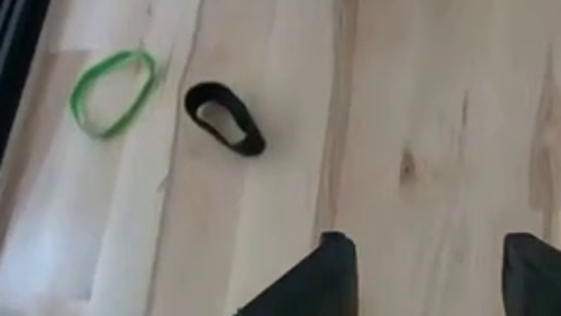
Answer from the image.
Is the surface at (88, 260) in excess of 60 cm from the lens?
Answer:
no
Is the surface at (309, 35) in excess of 20 cm from the lens?
Answer:
yes
Is the surface at (65, 57) in excess of 31 cm from the lens?
Answer:
yes
Is the surface at (53, 59) in excess of 21 cm from the lens?
Answer:
yes
